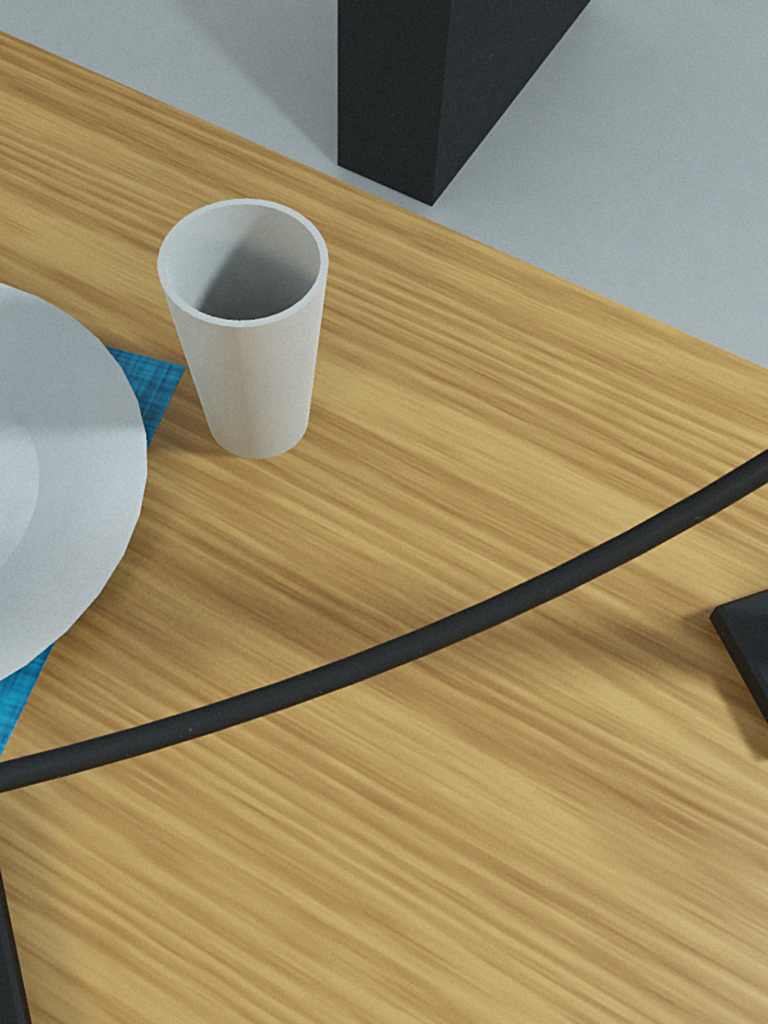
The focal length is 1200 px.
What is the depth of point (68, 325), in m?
0.557
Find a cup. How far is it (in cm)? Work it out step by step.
Pixel: (243, 283)
Edge pixels: (183, 350), (322, 303)
Span in the image = √((322 − 183)² + (350 − 303)²) = 147 px
Actual span ≈ 6.0 cm
Depth = focal length × actual span ÷ span in the image = 1200 × 6.0 ÷ 147 = 49.0 cm
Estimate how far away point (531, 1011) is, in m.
0.428
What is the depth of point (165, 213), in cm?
61.9
